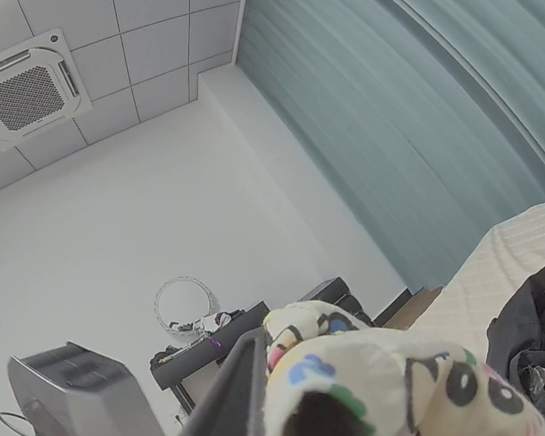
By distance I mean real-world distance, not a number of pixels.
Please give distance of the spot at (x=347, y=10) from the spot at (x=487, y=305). About 1.76 meters.
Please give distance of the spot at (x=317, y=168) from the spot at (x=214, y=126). About 1.23 meters.
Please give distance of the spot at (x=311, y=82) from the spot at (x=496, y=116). About 1.41 meters.
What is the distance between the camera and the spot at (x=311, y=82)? I'd estimate 2.28 meters.
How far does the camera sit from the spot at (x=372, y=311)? Maybe 2.54 meters.
